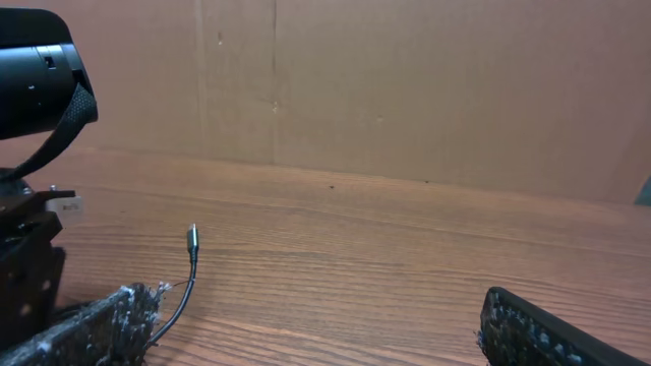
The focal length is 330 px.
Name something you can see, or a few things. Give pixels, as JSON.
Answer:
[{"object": "silver plug", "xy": [191, 239]}]

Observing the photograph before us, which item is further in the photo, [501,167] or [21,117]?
[501,167]

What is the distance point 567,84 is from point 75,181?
814mm

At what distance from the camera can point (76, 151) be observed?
2.162ft

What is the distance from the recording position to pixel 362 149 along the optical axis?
614mm

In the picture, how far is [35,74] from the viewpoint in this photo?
17.2 centimetres

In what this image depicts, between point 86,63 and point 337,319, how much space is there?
0.661 meters

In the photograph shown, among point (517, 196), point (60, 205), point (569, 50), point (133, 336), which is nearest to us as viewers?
point (133, 336)

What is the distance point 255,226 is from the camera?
0.455 m

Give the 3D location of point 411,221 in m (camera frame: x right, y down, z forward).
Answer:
(0.131, 0.059, 0.487)

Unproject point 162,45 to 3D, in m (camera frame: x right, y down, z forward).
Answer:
(-0.289, -0.245, 0.590)

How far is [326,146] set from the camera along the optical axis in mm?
622

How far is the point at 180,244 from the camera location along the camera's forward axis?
0.409 meters

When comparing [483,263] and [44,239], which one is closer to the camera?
[44,239]

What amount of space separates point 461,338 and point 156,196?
457 mm

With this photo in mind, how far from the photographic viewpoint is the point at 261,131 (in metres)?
0.628

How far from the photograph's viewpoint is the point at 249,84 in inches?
23.50

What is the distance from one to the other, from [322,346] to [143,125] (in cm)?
57.5
